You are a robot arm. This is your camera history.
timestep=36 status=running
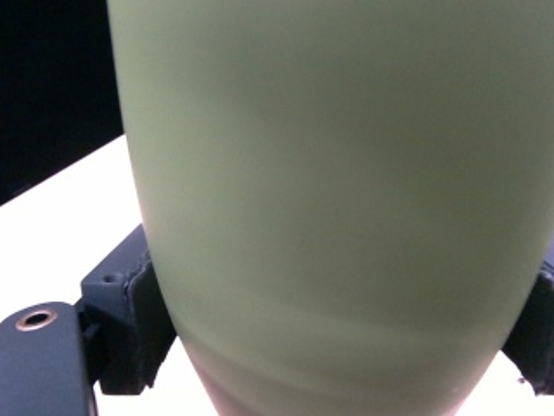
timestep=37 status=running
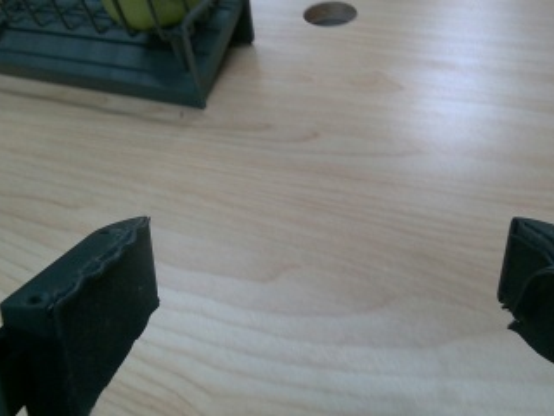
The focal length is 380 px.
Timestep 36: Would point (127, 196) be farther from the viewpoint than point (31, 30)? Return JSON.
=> {"estimate": false}
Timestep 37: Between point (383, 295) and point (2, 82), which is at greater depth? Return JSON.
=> {"estimate": "point (2, 82)"}
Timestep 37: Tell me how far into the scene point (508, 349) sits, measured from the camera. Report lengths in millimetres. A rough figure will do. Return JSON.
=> {"estimate_mm": 152}
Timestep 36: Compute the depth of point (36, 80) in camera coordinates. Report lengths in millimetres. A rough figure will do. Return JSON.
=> {"estimate_mm": 972}
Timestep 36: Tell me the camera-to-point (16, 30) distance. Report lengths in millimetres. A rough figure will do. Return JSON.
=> {"estimate_mm": 894}
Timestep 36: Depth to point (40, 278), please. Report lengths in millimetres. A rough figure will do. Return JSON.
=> {"estimate_mm": 392}
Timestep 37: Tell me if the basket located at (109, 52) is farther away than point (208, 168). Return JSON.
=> {"estimate": true}
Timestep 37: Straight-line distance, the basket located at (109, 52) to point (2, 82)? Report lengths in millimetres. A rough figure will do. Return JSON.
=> {"estimate_mm": 111}
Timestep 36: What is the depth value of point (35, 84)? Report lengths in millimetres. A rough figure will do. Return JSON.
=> {"estimate_mm": 971}
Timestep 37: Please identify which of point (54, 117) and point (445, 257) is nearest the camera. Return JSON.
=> {"estimate": "point (445, 257)"}
